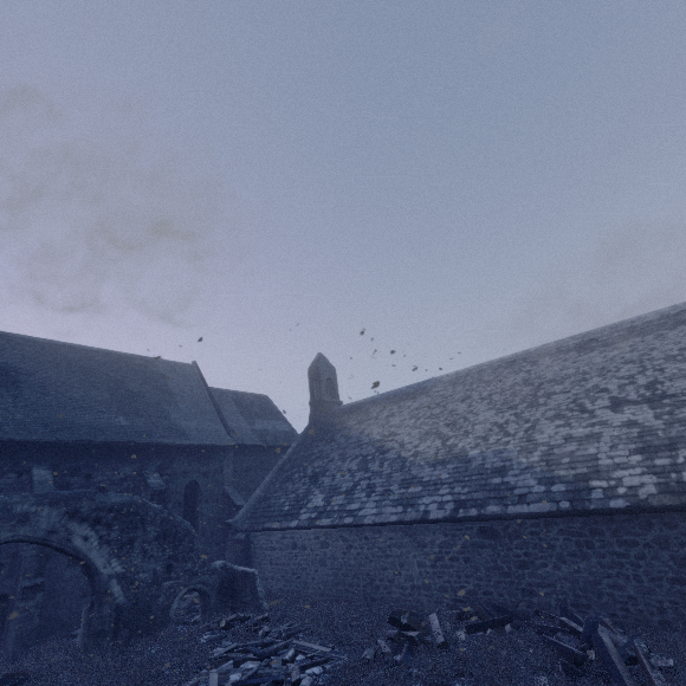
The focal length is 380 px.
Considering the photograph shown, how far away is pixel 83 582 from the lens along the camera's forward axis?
47.2 feet

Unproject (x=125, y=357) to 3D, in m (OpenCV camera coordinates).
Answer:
(-13.17, 0.96, 22.43)

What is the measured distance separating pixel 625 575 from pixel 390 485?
24.0 feet

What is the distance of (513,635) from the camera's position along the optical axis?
29.7 ft

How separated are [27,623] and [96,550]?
368 centimetres

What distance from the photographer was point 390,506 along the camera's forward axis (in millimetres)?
13493

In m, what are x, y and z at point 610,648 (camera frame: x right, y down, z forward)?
(5.05, 5.80, 7.23)

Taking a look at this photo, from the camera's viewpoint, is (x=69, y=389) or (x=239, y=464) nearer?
(x=69, y=389)

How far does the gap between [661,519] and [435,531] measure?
5716mm

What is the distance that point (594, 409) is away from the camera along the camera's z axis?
40.3 feet

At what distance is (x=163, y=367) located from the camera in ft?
78.2

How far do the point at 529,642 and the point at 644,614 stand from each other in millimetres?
2615

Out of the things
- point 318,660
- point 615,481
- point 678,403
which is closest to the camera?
point 318,660

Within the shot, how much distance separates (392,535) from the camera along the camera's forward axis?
12.9m

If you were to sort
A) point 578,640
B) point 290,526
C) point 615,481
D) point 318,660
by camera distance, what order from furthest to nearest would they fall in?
point 290,526
point 615,481
point 318,660
point 578,640

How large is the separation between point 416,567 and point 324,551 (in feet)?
13.4

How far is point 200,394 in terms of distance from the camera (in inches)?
928

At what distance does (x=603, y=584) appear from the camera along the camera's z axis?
9.15 metres

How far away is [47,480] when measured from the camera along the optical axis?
14.1 m

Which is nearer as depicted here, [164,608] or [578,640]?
[578,640]

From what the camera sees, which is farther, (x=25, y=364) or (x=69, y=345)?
(x=69, y=345)

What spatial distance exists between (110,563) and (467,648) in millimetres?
10695

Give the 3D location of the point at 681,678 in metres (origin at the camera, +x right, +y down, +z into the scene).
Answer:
(5.78, 5.75, 6.58)
